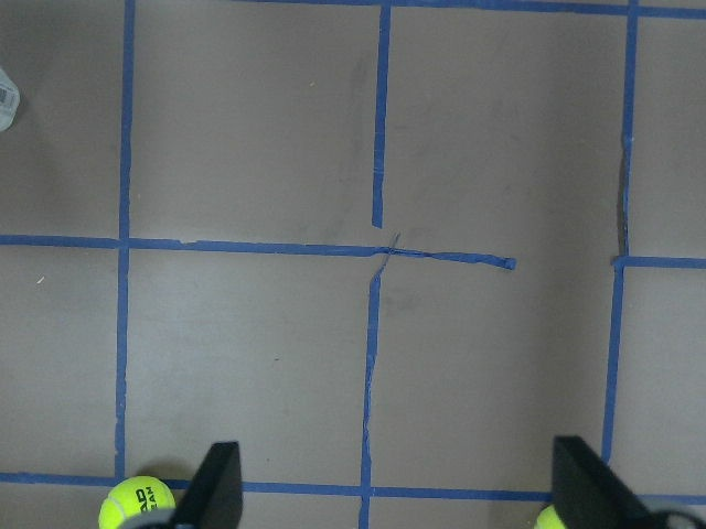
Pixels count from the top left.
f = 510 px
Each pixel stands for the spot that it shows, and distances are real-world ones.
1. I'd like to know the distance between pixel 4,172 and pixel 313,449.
Approximately 40.1 centimeters
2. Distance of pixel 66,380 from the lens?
Approximately 50.0 centimeters
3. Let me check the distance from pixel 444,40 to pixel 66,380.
Approximately 49.1 centimeters
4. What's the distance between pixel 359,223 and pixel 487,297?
Approximately 14.3 centimeters
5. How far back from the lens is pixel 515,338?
Approximately 49.9 centimeters
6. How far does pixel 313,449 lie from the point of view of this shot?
Approximately 50.3 centimeters
